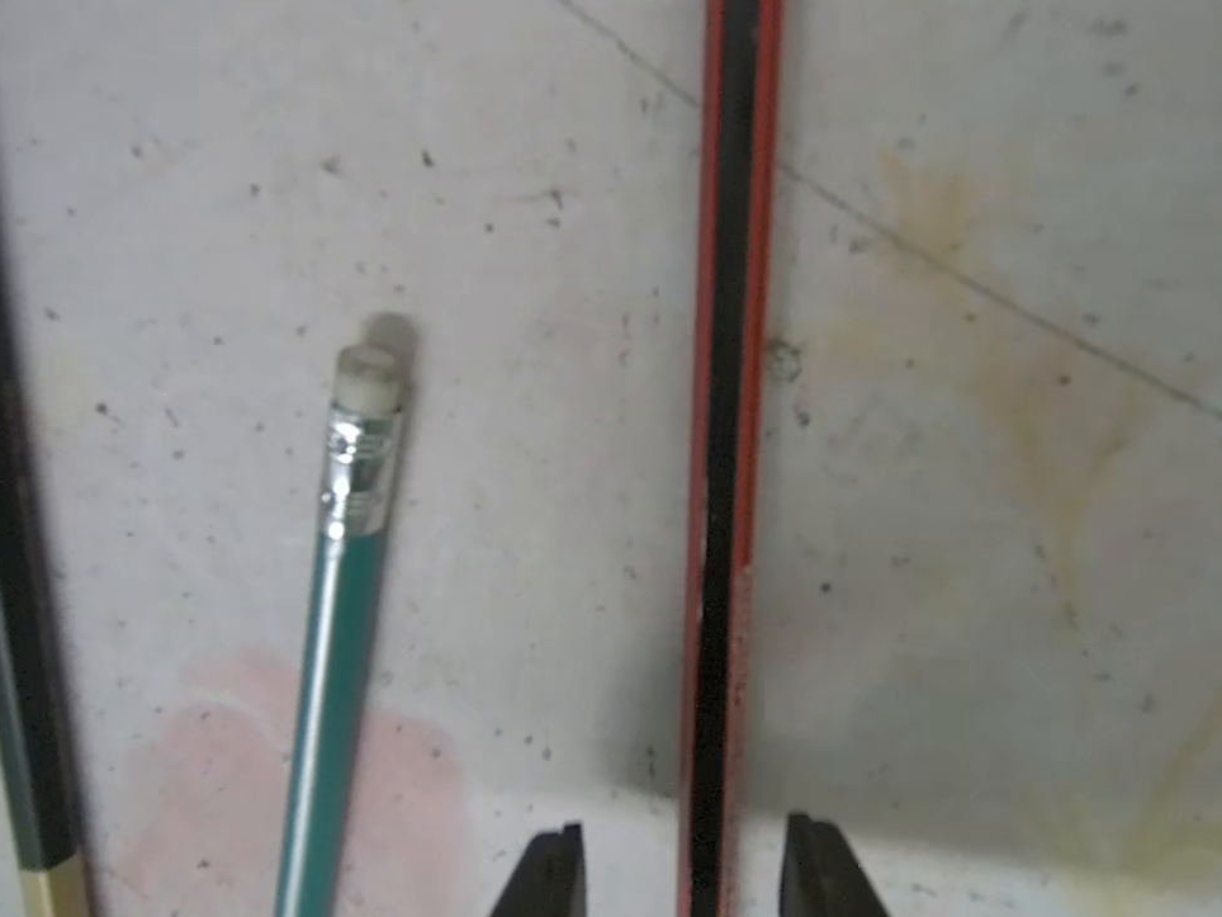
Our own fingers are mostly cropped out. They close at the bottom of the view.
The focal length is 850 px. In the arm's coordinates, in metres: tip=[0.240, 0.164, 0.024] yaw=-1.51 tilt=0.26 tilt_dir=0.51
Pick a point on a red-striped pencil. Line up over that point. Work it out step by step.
Red-striped pencil: at (742, 171)
Where the gripper would land: (692, 791)
Error right in the picture ~ 0.004 m
Error up in the picture ~ 0.072 m
Picture right, in the arm's axes = (cos(yaw), sin(yaw)) = (cos(-1.51), sin(-1.51)) = (0.061, -0.998)
Picture up, in the arm's axes = (-sin(yaw), cos(yaw)) = (0.998, 0.061)
Move = error right * picture right + error up * picture up = 0.004 * (0.061, -0.998) + 0.072 * (0.998, 0.061) = (0.072, 0.000) m
New position = tip + move = (0.240, 0.164) + (0.072, 0.000) = (0.312, 0.164) m
Distance to move = sqrt(0.072**2 + 0.000**2) = 0.072 m
Lined up already (within 0.02 m)? 0.072 >= 0.02, so no
